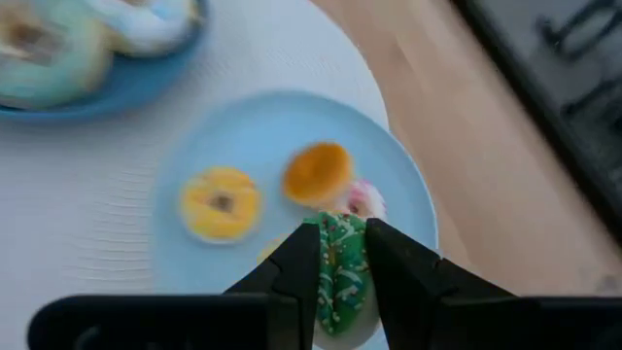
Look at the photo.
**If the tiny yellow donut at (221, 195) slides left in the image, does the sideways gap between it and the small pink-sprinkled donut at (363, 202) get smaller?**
No

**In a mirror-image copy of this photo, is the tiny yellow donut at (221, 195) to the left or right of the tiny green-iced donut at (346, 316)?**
Right

